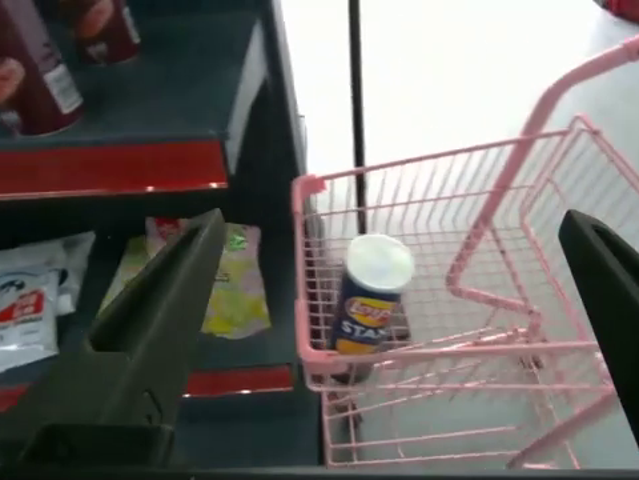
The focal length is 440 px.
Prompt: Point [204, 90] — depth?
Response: Its depth is about 43.8 centimeters.

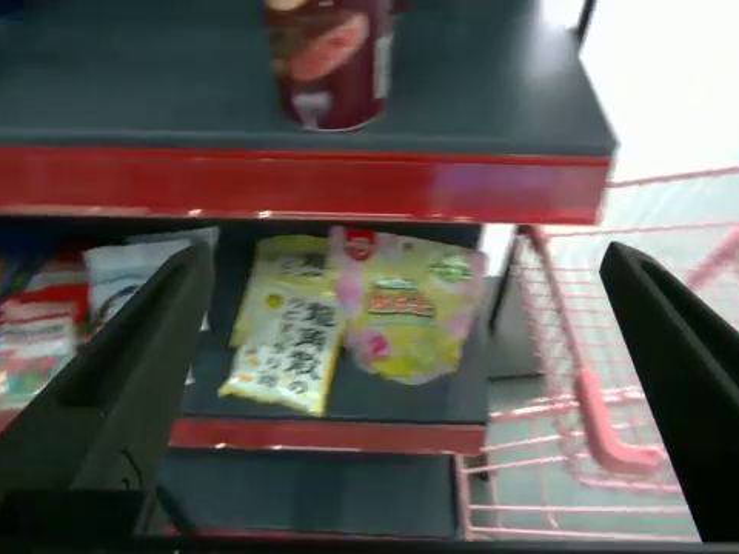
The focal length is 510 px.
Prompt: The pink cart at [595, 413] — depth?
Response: Its depth is about 41.1 centimeters.

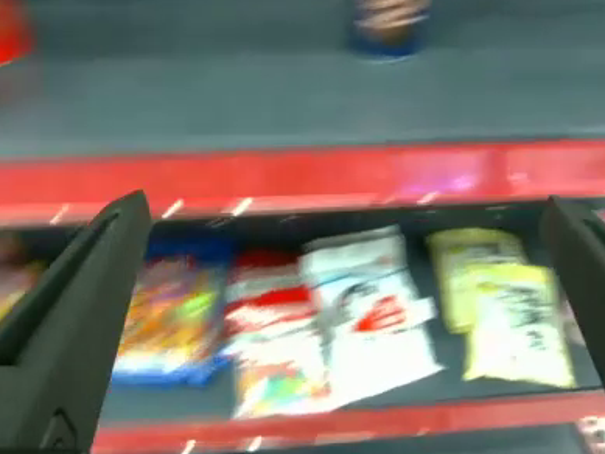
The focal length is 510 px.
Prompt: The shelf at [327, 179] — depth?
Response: Its depth is about 35.6 centimeters.

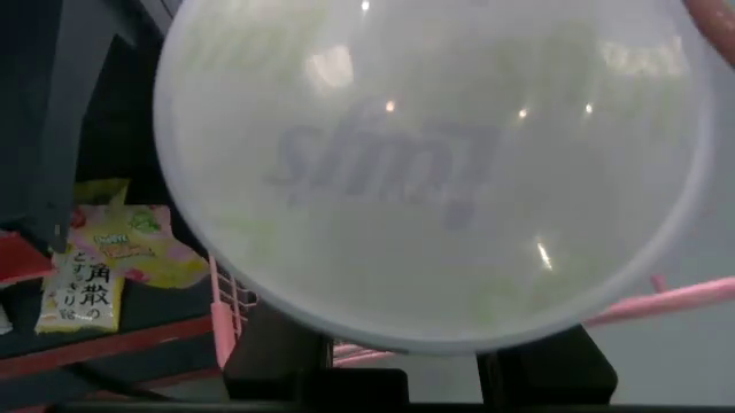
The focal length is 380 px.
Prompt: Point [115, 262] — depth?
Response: Its depth is about 54.1 centimeters.

